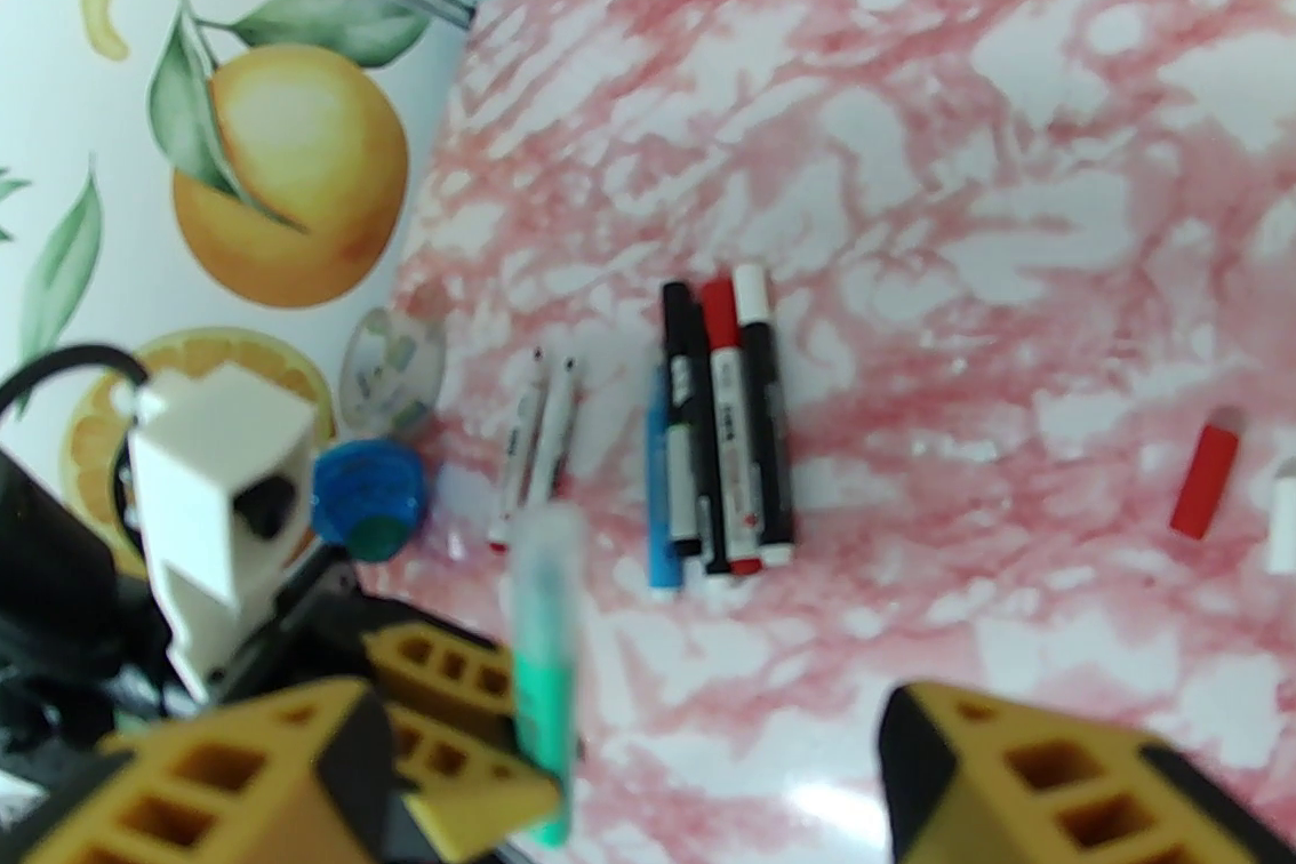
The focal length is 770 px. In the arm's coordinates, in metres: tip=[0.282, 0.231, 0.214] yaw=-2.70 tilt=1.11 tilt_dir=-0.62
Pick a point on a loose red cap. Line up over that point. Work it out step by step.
Loose red cap: pixel (1202, 482)
Going straight down, the gripper lands at: (1056, 661)
Gap right in the image ~ 0.066 m
Gap up in the image ~ 0.048 m
Image right, in the arm's axes = (cos(yaw), sin(yaw)) = (cos(-2.70), sin(-2.70)) = (-0.904, -0.427)
Image up, in the arm's axes = (-sin(yaw), cos(yaw)) = (0.427, -0.904)
Move = gap right * image right + gap up * image up = 0.066 * (-0.904, -0.427) + 0.048 * (0.427, -0.904) = (-0.039, -0.072) m
Goal = tip + move = (0.282, 0.231) + (-0.039, -0.072) = (0.243, 0.159) m
Distance to move = sqrt((-0.039)**2 + (-0.072)**2) = 0.082 m
Lined up before moving (within 0.02 m)? 0.082 >= 0.02, so no
